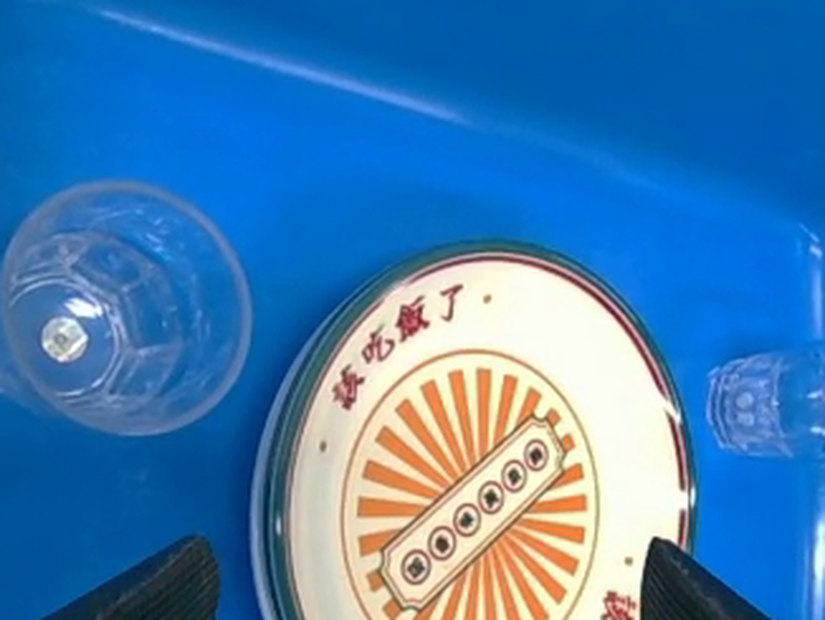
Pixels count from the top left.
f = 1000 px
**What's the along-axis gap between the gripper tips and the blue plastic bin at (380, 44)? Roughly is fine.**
250 mm.

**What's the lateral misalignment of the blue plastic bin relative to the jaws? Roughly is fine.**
25 mm to the left.

